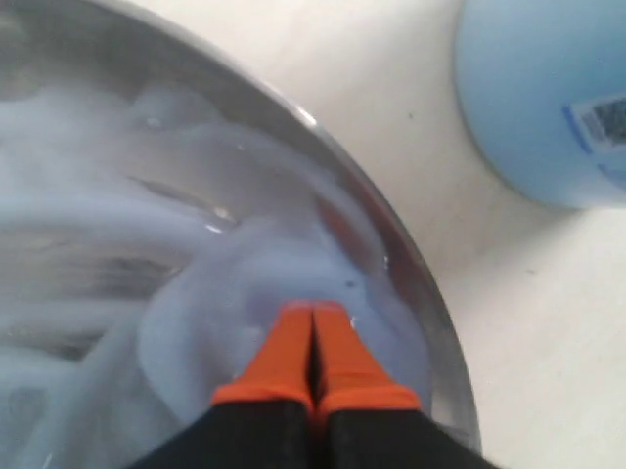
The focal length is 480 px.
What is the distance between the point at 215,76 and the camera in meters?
0.125

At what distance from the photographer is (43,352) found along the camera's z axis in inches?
4.37

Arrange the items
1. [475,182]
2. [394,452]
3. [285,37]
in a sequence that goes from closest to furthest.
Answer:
1. [394,452]
2. [285,37]
3. [475,182]

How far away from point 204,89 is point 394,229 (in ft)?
0.215

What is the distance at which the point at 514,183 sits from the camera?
15.0 cm

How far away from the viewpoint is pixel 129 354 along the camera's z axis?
0.115 m

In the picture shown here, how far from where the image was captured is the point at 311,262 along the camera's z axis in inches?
5.02

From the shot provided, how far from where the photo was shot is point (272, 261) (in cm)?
12.4

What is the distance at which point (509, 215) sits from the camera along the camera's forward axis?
15.7cm

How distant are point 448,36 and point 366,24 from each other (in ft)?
0.090

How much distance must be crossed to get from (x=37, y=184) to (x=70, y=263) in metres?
0.020

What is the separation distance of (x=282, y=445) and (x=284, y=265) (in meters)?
0.063

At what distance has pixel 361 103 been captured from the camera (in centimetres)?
14.0

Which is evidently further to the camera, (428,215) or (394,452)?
(428,215)

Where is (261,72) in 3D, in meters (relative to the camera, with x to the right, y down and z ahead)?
(-0.014, -0.038, 0.130)

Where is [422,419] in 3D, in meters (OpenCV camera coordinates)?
(0.016, 0.030, 0.071)

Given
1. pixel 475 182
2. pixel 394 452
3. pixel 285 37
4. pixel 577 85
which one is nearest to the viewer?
pixel 394 452

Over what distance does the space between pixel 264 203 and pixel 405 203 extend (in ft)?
0.148

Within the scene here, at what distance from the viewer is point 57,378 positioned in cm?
11.2

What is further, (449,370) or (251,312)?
(449,370)

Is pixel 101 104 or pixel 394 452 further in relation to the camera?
pixel 101 104

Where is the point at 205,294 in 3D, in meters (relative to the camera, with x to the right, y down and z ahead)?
(-0.026, 0.020, 0.120)

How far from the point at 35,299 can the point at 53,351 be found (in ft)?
0.041
